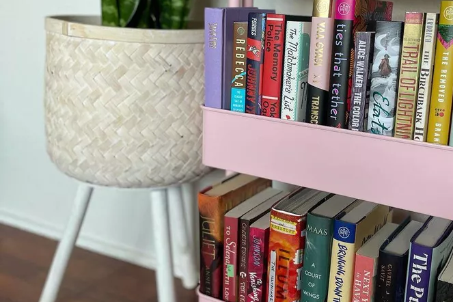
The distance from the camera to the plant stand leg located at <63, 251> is 181 centimeters.
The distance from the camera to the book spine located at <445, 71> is 124 centimeters.
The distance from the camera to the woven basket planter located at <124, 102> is 159 centimeters.
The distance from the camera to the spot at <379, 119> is 130 centimeters.
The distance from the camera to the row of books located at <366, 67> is 130 centimeters.
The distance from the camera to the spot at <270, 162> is 136 centimeters.
